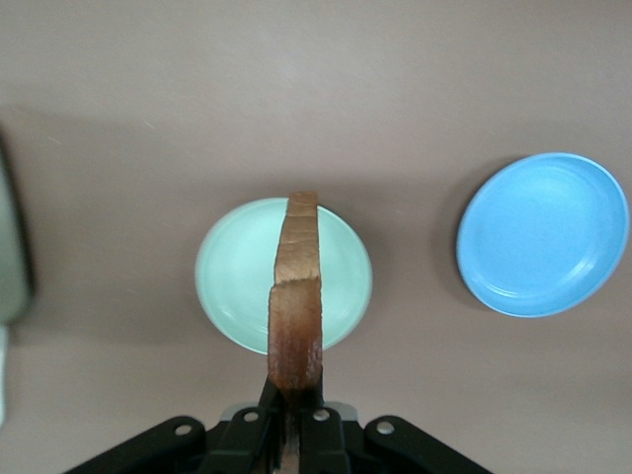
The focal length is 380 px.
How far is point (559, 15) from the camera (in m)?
0.393
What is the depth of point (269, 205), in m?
0.428
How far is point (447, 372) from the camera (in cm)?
51.8
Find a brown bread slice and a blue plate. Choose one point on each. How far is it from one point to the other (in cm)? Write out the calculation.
Brown bread slice: pixel (295, 296), depth ≈ 12.9 cm
Blue plate: pixel (542, 234), depth ≈ 45.5 cm
Difference across the image ≈ 27.6 cm
Depth difference = 45.5 − 12.9 = 32.6 cm
Straight-line distance = √(difference across the image² + depth difference²) = √(27.6² + 32.6²) = 42.7 cm
